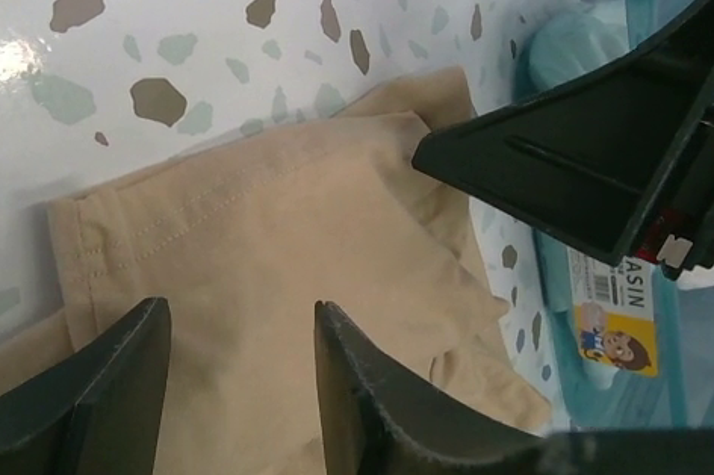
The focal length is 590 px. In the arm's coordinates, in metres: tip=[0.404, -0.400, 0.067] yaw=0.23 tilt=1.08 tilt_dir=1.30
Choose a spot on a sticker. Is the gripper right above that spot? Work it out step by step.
Sticker: at (619, 333)
Spot straight below the gripper: (132, 295)
Gap right in the picture: about 0.313 m
Gap up in the picture: about -0.040 m
Picture right, in the arm's axes = (cos(yaw), sin(yaw)) = (cos(0.23), sin(0.23)) = (0.974, 0.228)
Picture up, in the arm's axes = (-sin(yaw), cos(yaw)) = (-0.228, 0.974)
Move = gap right * picture right + gap up * picture up = 0.313 * (0.974, 0.228) + (-0.040) * (-0.228, 0.974) = (0.314, 0.032) m
Target = tip + move = (0.404, -0.400) + (0.314, 0.032) = (0.718, -0.368) m
Length of the move = sqrt(0.314^2 + 0.032^2) = 0.316 m
Lined up (within 0.02 m)? 0.316 >= 0.02, so no
